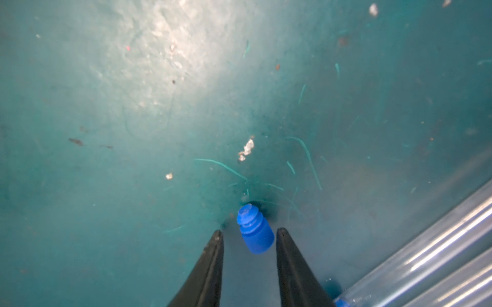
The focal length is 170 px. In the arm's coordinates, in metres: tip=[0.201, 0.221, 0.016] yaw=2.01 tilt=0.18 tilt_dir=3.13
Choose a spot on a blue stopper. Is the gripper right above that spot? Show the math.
Blue stopper: pixel (258, 236)
Going straight down, the gripper lands at: (247, 241)
Offset right in the picture ≈ 0.006 m
Offset up in the picture ≈ 0.010 m
Picture right, in the arm's axes = (cos(yaw), sin(yaw)) = (cos(2.01), sin(2.01)) = (-0.425, 0.905)
Picture up, in the arm's axes = (-sin(yaw), cos(yaw)) = (-0.905, -0.425)
Move = offset right · picture right + offset up · picture up = 0.006 · (-0.425, 0.905) + 0.010 · (-0.905, -0.425) = (-0.012, 0.001) m
Target = tip + move = (0.201, 0.221) + (-0.012, 0.001) = (0.189, 0.222) m
Length of the move = √((-0.012)² + 0.001²) = 0.012 m
Lined up (within 0.02 m)? 0.012 < 0.02, so yes
